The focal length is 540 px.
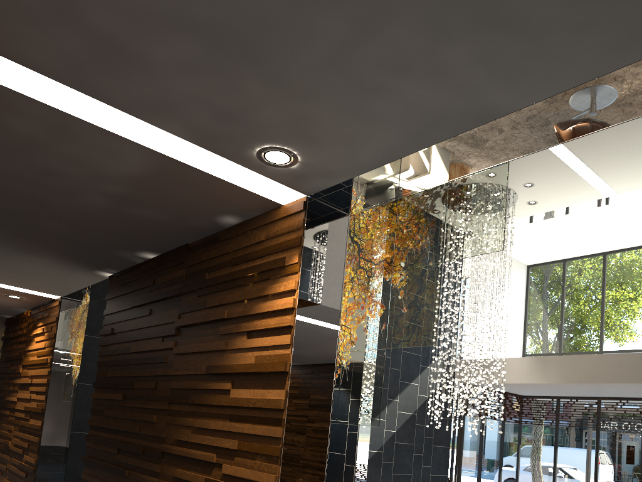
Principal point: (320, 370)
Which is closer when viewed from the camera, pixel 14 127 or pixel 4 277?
pixel 14 127

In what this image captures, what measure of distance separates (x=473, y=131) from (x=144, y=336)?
285 centimetres

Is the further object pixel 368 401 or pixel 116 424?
pixel 116 424

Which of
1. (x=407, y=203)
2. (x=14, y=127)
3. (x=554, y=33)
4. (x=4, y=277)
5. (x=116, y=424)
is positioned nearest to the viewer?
(x=554, y=33)

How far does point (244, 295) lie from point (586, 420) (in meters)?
10.4

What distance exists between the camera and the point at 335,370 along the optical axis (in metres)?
2.92

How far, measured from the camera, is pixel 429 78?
1.81 meters

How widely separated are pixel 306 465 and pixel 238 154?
1526 millimetres

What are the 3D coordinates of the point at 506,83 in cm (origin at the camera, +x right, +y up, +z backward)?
(62, 95, -179)

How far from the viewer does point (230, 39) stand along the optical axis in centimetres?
171

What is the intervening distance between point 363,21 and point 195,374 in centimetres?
233

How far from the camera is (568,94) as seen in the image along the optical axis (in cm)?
182

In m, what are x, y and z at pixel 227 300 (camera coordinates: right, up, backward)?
(-0.56, 0.42, -3.23)

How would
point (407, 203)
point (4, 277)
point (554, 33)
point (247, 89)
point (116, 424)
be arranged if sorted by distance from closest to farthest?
point (554, 33)
point (247, 89)
point (407, 203)
point (116, 424)
point (4, 277)

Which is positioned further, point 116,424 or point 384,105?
point 116,424

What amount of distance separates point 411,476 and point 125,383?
22.5 feet

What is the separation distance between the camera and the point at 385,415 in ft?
31.4

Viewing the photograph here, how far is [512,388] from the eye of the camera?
11144 mm

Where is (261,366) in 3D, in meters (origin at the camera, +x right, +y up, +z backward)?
(-0.31, 0.03, -2.84)

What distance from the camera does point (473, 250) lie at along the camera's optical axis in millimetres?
3468

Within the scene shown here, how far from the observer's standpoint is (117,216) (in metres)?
3.37

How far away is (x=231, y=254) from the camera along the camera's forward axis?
3308 millimetres

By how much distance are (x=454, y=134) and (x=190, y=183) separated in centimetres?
138
